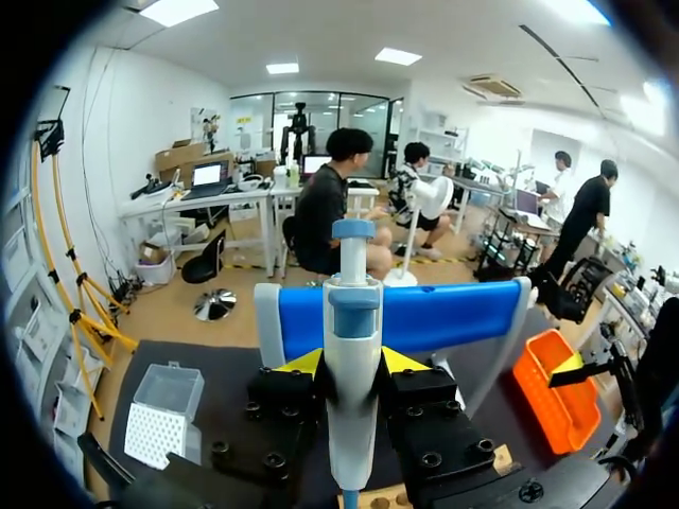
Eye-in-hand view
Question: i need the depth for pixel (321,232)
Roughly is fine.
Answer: Around 1.2 m

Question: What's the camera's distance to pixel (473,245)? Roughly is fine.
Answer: Around 2.7 m

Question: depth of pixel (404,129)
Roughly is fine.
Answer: Around 3.9 m

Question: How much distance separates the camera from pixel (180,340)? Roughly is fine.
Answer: Around 1.2 m

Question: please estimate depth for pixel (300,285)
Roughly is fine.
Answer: Around 1.8 m

